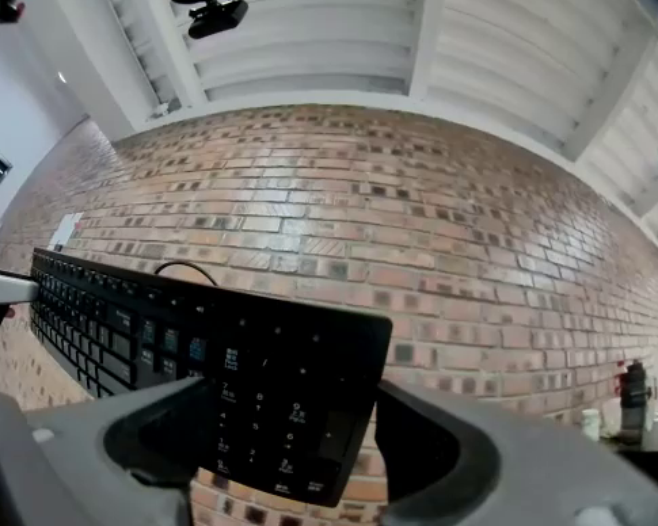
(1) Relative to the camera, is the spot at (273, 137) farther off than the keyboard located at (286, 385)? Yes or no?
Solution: yes
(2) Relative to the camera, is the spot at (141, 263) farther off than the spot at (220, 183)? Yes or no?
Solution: no
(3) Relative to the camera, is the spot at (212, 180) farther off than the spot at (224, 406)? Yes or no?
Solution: yes
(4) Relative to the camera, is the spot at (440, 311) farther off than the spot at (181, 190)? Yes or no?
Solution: no
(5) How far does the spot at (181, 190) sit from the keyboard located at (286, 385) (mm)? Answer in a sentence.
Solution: The distance separating the keyboard located at (286, 385) and the spot at (181, 190) is roughly 863 mm.
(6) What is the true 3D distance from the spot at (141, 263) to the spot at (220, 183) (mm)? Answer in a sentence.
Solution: A string stretched from the spot at (141, 263) to the spot at (220, 183) would measure 394 mm.
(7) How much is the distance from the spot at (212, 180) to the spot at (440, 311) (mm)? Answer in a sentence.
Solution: In the real scene, the spot at (212, 180) and the spot at (440, 311) are separated by 846 mm, point to point.
